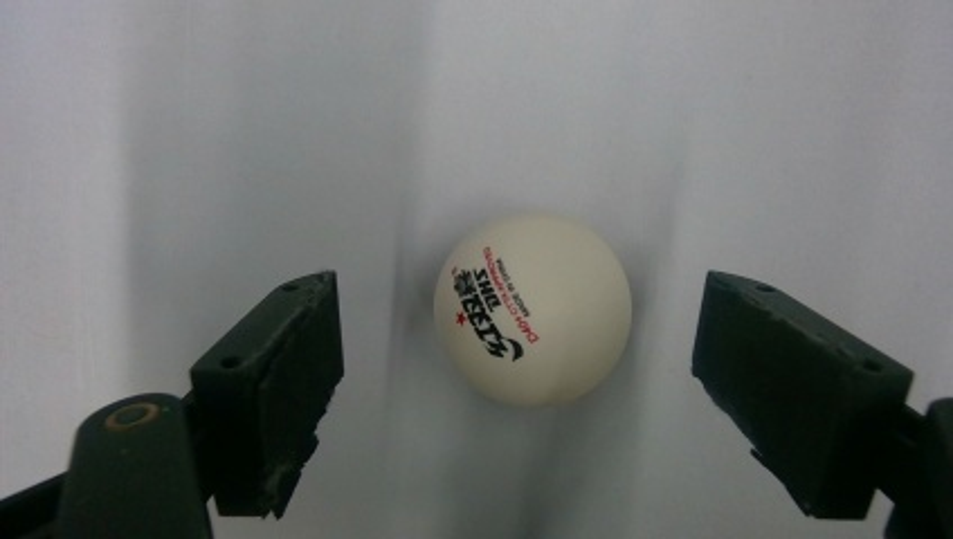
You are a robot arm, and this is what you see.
the white ball at [533, 311] depth (from camera): 89 mm
required jaw opening for the white ball at [533, 311]: 40 mm
